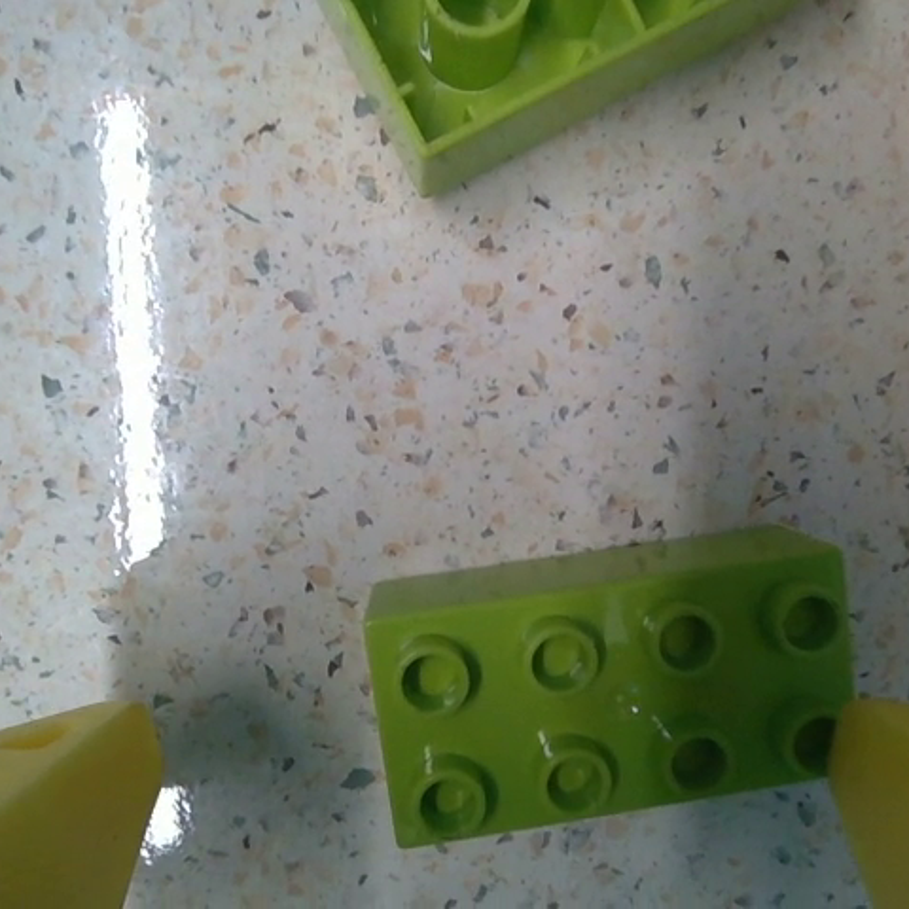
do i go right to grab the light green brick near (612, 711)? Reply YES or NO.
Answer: YES.
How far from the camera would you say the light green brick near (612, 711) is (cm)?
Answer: 9.7 cm.
